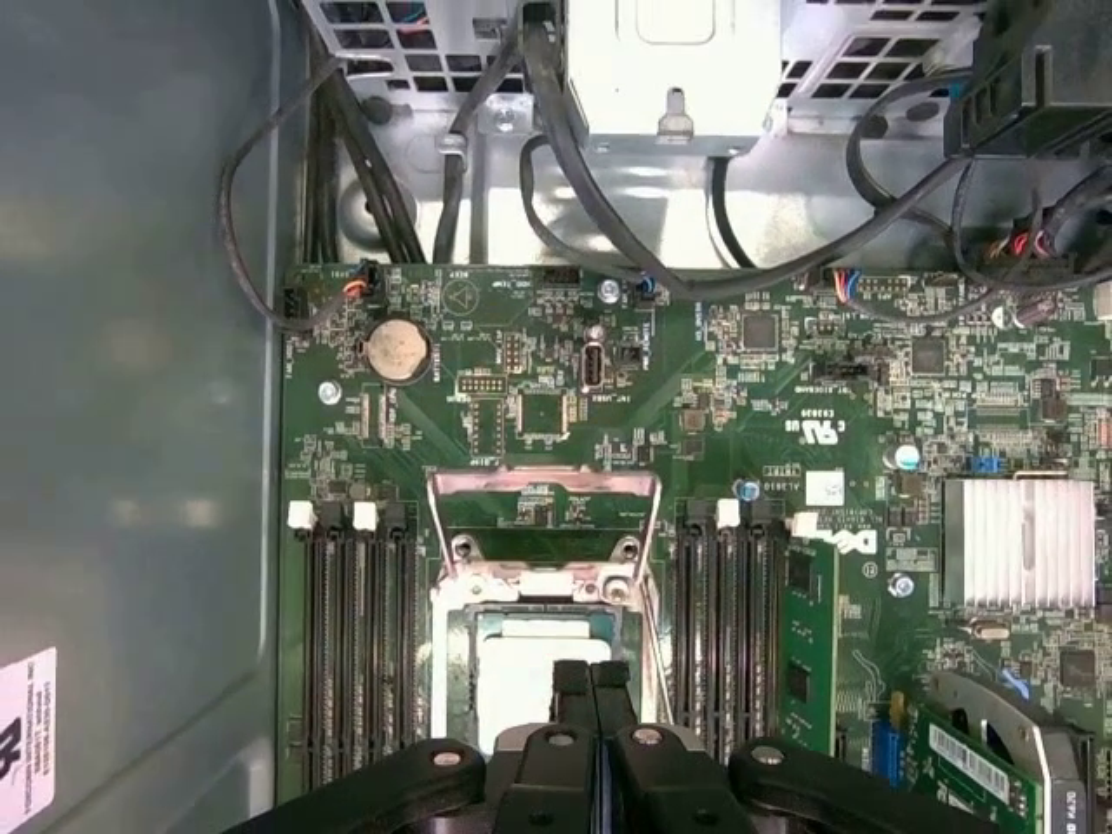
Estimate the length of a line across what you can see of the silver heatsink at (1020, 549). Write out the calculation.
Real span ≈ 4.2 cm
Endpoints: (1020, 480), (1020, 607)
Span in pixels = 607 − 480 = 127 px
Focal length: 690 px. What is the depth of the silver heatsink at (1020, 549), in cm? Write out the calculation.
Distance = focal length × real span / span in pixels = 690 × 4.2 / 127 = 22.8 cm
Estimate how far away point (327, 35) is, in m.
0.21
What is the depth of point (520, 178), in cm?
24.0
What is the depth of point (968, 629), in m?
0.23
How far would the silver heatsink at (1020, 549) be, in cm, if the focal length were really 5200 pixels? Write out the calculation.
Distance = focal length × real span / span in pixels = 5200 × 4.2 / 127 = 172.0 cm
